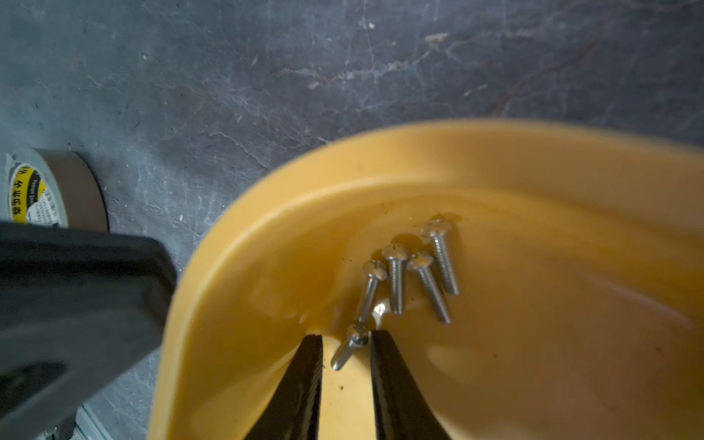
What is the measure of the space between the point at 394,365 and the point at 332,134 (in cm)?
8.0

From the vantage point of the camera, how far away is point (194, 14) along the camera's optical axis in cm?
12.0

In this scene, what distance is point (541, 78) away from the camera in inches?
2.85

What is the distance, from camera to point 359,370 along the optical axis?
10.0cm

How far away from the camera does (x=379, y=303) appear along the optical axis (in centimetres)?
9.5

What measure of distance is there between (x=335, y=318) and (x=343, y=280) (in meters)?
0.016

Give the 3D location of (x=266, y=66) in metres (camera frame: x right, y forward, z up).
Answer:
(-0.035, 0.108, 0.060)

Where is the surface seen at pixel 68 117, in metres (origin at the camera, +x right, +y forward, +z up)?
(-0.199, 0.175, 0.063)

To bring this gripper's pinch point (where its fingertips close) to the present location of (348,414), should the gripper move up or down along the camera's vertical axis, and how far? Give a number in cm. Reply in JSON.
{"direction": "down", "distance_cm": 2.9}

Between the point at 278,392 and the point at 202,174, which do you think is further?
the point at 202,174

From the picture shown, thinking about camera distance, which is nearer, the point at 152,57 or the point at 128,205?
the point at 152,57

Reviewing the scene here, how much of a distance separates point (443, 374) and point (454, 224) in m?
0.053

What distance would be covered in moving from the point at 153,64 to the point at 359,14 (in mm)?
120

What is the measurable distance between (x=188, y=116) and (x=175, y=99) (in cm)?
1.3

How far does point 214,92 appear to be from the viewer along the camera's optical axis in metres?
0.121

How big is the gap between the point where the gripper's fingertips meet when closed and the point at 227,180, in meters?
0.094

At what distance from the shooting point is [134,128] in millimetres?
148

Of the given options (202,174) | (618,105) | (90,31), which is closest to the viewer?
(618,105)

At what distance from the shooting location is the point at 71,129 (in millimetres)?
175

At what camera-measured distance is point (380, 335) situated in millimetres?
92

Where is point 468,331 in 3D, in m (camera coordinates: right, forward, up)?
(0.042, 0.086, -0.039)

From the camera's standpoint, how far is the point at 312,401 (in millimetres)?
75

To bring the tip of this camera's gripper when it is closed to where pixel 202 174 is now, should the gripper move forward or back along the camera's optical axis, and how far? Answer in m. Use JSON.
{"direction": "forward", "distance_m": 0.035}

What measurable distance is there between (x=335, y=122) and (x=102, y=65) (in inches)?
6.59

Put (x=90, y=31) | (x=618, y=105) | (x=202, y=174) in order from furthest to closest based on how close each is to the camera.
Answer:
(x=90, y=31) > (x=202, y=174) > (x=618, y=105)

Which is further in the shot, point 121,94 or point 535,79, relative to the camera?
point 121,94

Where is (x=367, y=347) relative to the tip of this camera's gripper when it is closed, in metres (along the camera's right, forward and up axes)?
(0.008, 0.003, 0.001)
